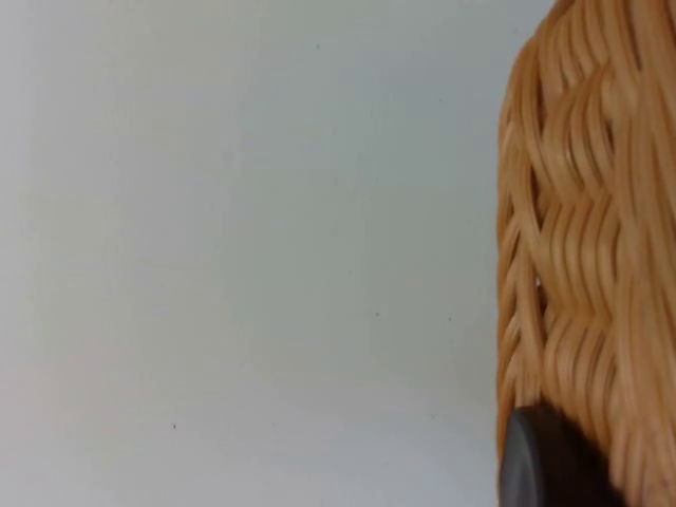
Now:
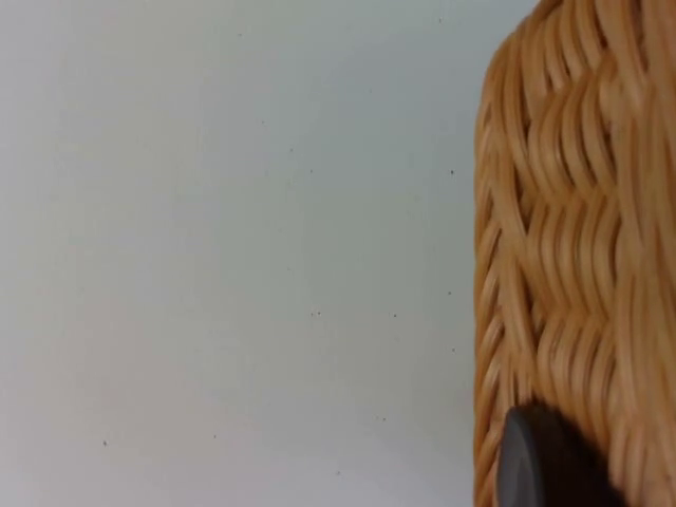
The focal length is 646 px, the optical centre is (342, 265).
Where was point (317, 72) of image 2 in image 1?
[398, 73]
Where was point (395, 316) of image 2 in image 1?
[462, 319]
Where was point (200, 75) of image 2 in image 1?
[284, 76]
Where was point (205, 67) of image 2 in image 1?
[289, 68]
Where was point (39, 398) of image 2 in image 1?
[125, 383]
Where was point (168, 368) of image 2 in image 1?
[243, 359]
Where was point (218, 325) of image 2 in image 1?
[291, 321]
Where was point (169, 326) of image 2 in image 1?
[246, 320]
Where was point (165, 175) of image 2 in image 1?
[247, 175]
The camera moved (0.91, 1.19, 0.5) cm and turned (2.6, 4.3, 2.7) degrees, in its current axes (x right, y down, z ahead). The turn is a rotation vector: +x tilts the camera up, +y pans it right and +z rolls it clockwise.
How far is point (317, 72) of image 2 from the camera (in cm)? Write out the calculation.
In image 1: (398, 73)
Lens distortion: small
With the camera's turn undone = (398, 73) rotated by (-2.6, -4.3, -2.7) degrees = (341, 104)
Shift in y = 104 - 72 = 32 px
Pixels from centre = 104 - 265 = -161 px
Depth = (focal length * move down - pixels from centre * move ahead) / shift = (646 * 1.19 - (-161) * 0.5) / 32 = (768.74 - (-80.5)) / 32 = 849.24 / 32 = 26.5 cm
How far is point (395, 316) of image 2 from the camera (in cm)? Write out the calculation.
In image 1: (462, 319)
Lens distortion: small
With the camera's turn undone = (462, 319) rotated by (-2.6, -4.3, -2.7) degrees = (416, 343)
Shift in y = 343 - 316 = 27 px
Pixels from centre = 343 - 265 = 78 px
Depth = (focal length * move down - pixels from centre * move ahead) / shift = (646 * 1.19 - 78 * 0.5) / 27 = (768.74 - 39) / 27 = 729.74 / 27 = 27.0 cm
